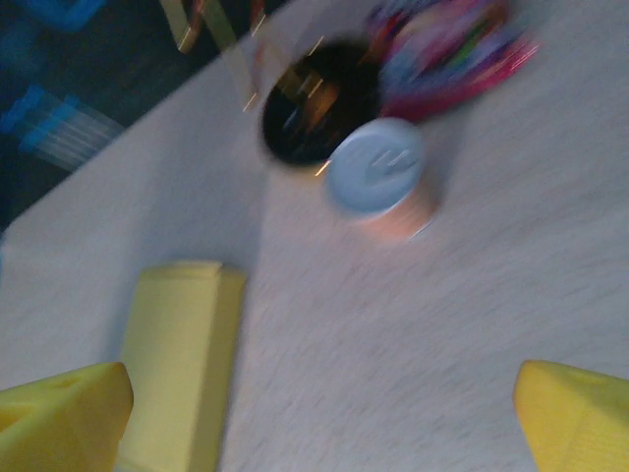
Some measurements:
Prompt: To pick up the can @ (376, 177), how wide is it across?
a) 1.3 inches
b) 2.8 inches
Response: b) 2.8 inches

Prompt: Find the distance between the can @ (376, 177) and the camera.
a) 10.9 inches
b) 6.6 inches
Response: a) 10.9 inches

